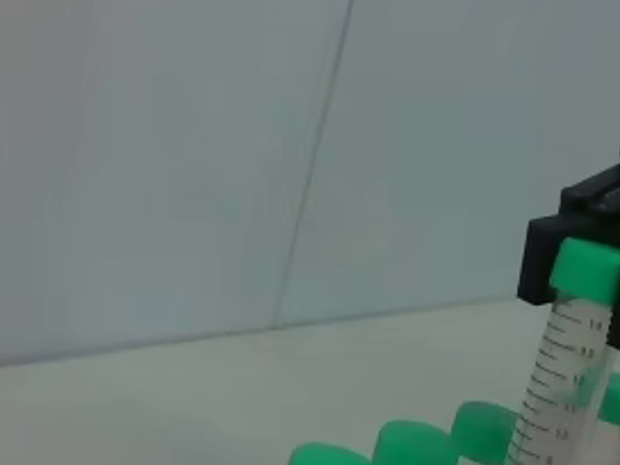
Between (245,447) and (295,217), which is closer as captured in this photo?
(245,447)

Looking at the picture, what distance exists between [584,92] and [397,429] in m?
0.601

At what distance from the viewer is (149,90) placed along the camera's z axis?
0.630 metres

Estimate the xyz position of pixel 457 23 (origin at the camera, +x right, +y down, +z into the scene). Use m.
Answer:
(0.081, -0.114, 0.777)

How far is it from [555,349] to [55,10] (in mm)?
323

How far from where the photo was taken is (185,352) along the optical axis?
2.287 feet

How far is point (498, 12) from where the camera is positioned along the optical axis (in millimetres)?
800

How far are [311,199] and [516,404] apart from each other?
0.156 meters

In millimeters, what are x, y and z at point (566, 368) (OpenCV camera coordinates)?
(60, 32, 325)

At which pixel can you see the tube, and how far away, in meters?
(543, 434), 0.329 meters

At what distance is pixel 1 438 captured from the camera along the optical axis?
555 millimetres

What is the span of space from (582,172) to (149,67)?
0.399 meters

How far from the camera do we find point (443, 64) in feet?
2.562

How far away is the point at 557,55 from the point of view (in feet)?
2.823

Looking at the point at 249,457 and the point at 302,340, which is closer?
the point at 249,457

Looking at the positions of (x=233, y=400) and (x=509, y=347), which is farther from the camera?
(x=509, y=347)

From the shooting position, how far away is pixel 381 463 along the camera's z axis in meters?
0.329

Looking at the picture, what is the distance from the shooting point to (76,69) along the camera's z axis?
597mm
